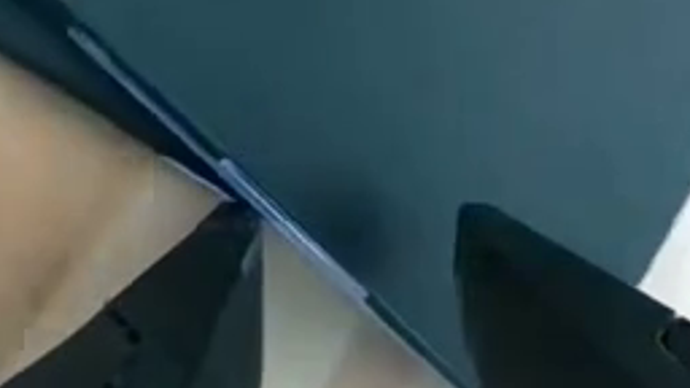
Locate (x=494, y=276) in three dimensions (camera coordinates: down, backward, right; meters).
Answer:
(0.008, -0.093, 0.015)

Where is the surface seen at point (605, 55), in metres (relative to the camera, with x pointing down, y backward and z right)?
(-0.021, -0.132, 0.039)

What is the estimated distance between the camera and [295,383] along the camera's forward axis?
12.8cm

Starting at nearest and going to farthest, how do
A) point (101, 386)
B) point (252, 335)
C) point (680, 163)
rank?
point (101, 386), point (252, 335), point (680, 163)

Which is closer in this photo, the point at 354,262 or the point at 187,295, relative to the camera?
the point at 187,295

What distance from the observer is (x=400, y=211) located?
11.4 centimetres

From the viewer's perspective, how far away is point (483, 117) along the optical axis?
11.9 centimetres

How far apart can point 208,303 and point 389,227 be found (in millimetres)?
41

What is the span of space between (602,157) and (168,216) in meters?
0.07

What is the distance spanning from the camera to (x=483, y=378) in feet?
0.33

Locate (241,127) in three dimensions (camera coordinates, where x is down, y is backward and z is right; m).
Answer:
(-0.008, -0.098, -0.012)

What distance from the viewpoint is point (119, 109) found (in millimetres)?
95

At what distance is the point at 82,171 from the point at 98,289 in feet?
0.05

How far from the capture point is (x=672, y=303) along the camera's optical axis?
0.19 meters

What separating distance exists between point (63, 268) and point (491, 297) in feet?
0.16

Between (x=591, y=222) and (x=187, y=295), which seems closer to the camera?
(x=187, y=295)

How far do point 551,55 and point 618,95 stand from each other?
1.7 cm

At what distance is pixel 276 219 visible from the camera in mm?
106

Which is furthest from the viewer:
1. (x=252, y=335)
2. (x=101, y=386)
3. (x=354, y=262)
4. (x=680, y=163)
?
(x=680, y=163)

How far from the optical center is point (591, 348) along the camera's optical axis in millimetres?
73

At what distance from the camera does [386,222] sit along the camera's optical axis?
0.11m

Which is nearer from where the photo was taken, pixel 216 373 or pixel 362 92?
pixel 216 373
